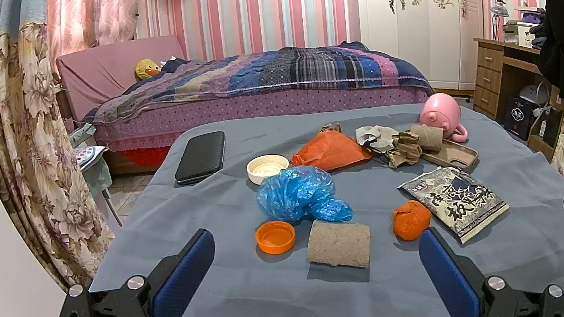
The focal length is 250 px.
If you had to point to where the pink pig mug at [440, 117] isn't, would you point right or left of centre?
left
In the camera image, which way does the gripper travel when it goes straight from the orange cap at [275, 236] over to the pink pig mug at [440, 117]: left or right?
right
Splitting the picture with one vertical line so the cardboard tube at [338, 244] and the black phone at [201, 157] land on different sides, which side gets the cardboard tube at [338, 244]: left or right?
right
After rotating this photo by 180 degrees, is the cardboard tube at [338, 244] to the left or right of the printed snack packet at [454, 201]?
right
